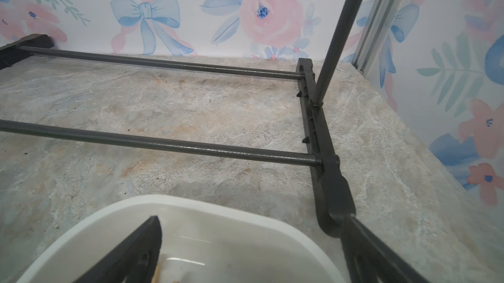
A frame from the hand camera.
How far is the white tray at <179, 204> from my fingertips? 5.5 cm
